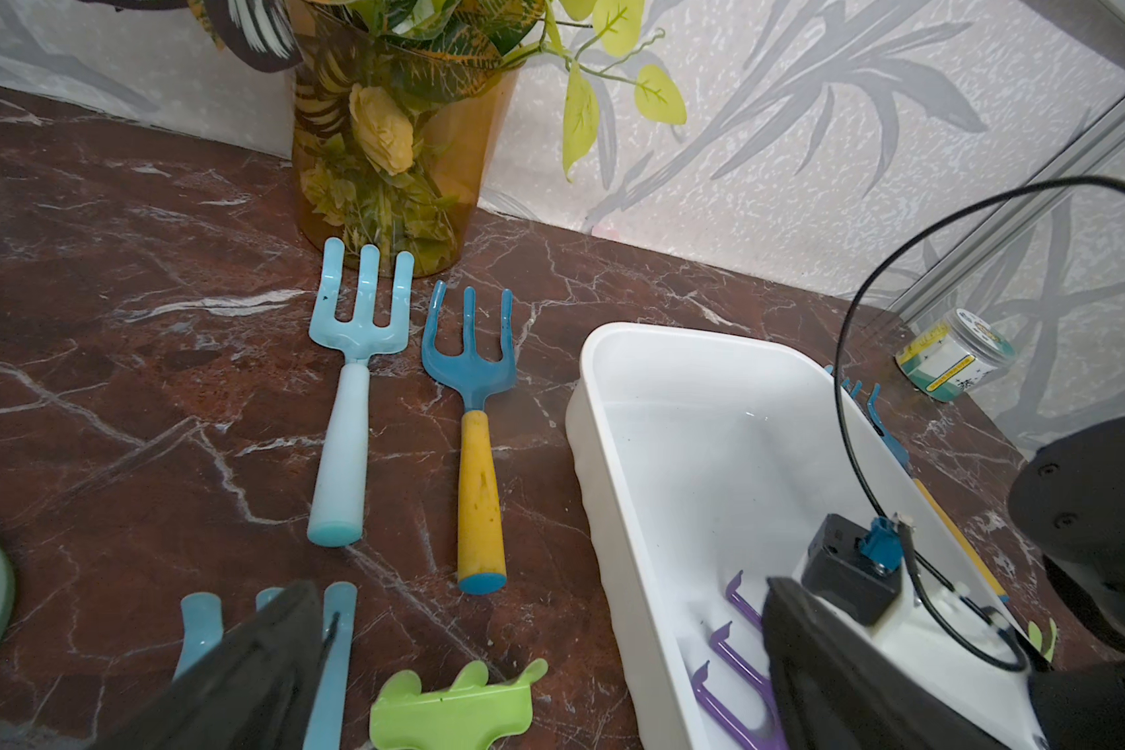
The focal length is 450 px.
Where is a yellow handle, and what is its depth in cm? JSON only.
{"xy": [483, 569], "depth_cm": 22.7}
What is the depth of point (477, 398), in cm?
31.1
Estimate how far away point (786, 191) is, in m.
0.586
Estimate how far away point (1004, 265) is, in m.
0.667
